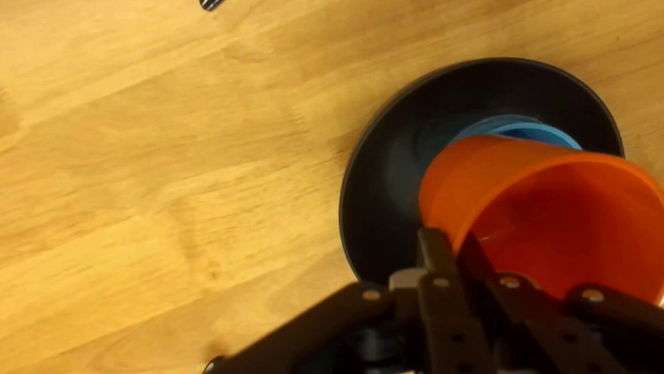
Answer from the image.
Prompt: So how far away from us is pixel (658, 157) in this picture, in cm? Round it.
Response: Around 35 cm

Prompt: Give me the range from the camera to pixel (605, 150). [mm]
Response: Around 284 mm

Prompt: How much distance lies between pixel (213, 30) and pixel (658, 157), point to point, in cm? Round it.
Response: Around 32 cm

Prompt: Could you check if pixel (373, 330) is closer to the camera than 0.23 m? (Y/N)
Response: Y

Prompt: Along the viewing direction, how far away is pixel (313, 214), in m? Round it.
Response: Around 0.35 m

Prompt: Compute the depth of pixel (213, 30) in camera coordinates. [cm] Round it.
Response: Around 30 cm

